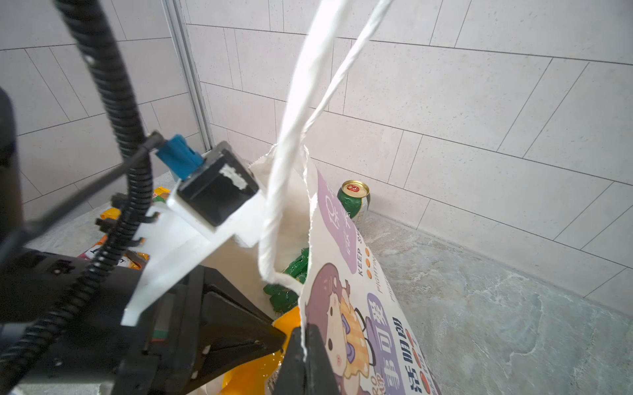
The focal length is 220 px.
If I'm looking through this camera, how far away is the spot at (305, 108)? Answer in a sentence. Looking through the camera, the spot at (305, 108) is about 77 millimeters away.
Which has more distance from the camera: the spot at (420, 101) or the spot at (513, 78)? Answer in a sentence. Of the spot at (513, 78) and the spot at (420, 101), the more distant from the viewpoint is the spot at (420, 101).
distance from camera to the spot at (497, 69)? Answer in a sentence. Along the camera's viewing axis, the spot at (497, 69) is 338 millimeters out.
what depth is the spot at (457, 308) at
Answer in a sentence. The z-distance from the camera to the spot at (457, 308) is 386 millimeters.
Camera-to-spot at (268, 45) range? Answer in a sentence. The image puts the spot at (268, 45) at a depth of 516 millimeters.
